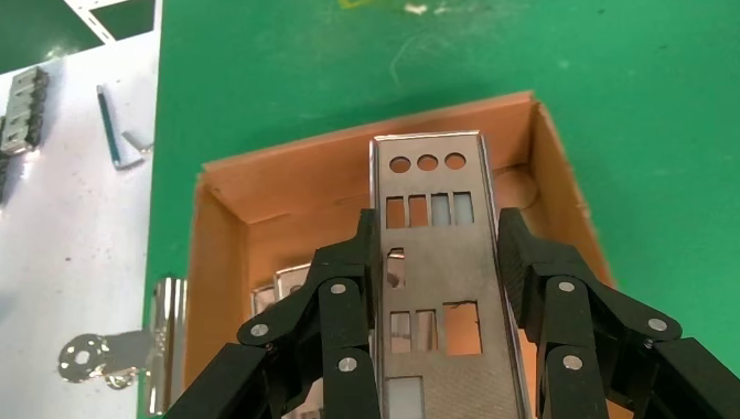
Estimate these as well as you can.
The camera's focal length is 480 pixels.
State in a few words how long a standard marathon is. About 42.2 kilometres
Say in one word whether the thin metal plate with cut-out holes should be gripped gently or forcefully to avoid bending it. Gently
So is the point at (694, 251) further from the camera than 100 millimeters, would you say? yes
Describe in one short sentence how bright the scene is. The scene is brightly lit enough to see the objects clearly.
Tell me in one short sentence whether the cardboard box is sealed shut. No, the cardboard box is open at the top.
